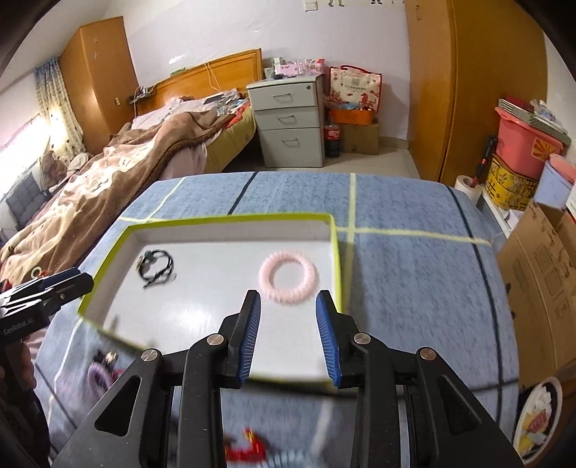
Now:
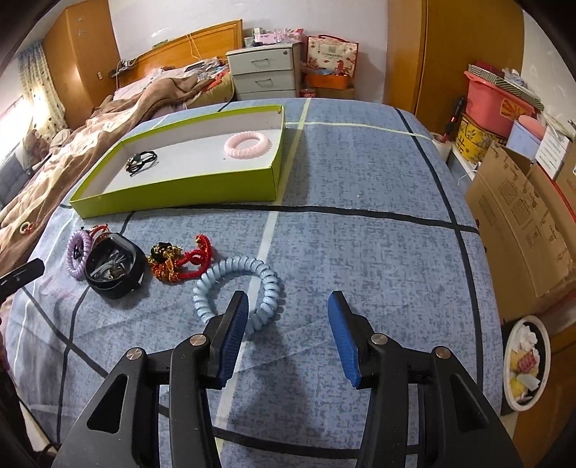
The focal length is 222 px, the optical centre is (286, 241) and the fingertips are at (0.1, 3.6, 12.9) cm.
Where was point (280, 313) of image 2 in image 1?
out of view
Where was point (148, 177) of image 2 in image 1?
[165, 298]
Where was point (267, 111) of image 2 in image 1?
[310, 219]
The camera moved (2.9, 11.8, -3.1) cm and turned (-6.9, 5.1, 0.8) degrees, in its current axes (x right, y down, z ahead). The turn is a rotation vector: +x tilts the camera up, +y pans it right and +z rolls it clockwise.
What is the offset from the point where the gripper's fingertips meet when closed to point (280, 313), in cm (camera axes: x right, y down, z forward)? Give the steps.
In image 1: out of view, so can't triangulate
Estimated depth ~ 12.5 cm
Right of the camera ~ -0.3 cm
Down from the camera ~ 4.2 cm
Offset = (right, down, depth) - fingertips = (-0.3, 4.2, 12.5) - (0.1, 3.6, 12.9) = (-0.4, 0.6, -0.4) cm
Would closing now pinch that exact spot? yes
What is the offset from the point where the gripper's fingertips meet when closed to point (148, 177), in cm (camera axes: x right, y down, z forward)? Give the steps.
In image 1: (165, 298)
Lens distortion: too large to triangulate
Estimated depth ~ 22.8 cm
Right of the camera ~ -17.1 cm
Down from the camera ~ -8.0 cm
Offset = (right, down, depth) - fingertips = (-17.1, -8.0, 22.8) - (0.1, 3.6, 12.9) = (-17.2, -11.6, 9.9) cm
Would closing now pinch that exact spot? no
